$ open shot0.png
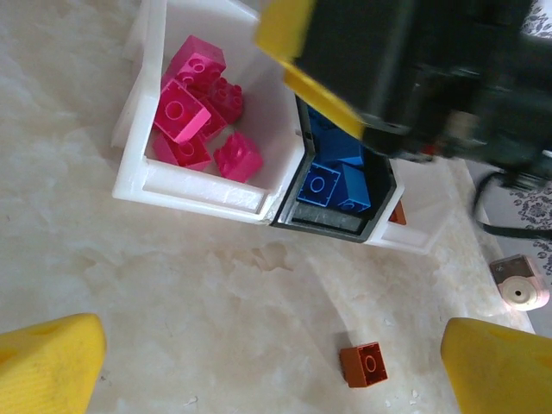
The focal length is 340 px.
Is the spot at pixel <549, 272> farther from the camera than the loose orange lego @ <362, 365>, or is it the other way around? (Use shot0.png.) The spot at pixel <549, 272>.
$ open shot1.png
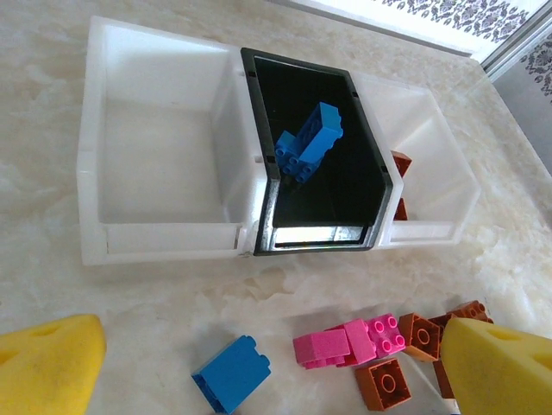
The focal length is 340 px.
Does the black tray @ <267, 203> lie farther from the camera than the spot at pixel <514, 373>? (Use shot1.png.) Yes.
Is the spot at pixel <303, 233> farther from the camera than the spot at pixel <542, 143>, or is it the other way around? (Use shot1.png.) The spot at pixel <542, 143>.
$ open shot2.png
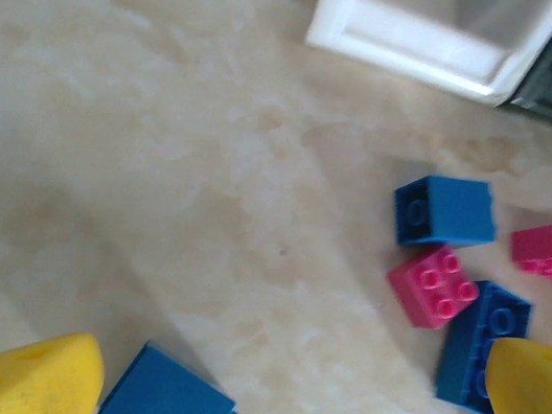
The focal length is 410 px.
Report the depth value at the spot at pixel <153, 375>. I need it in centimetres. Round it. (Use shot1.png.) 23 cm.
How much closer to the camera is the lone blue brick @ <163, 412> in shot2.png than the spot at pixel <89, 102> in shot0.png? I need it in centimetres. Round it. 11 cm.
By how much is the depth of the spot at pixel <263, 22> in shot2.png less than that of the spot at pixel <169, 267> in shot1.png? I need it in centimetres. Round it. 4 cm.
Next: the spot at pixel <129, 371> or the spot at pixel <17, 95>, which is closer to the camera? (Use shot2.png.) The spot at pixel <129, 371>.
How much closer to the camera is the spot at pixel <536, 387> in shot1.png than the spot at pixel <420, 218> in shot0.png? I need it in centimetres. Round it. 36 cm.
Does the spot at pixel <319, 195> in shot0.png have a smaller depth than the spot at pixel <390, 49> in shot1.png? Yes.
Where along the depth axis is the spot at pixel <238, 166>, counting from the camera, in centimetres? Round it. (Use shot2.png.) 20 cm.
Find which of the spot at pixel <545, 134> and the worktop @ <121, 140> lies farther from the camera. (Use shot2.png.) The spot at pixel <545, 134>.
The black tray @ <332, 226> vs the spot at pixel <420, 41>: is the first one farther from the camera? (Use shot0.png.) Yes.
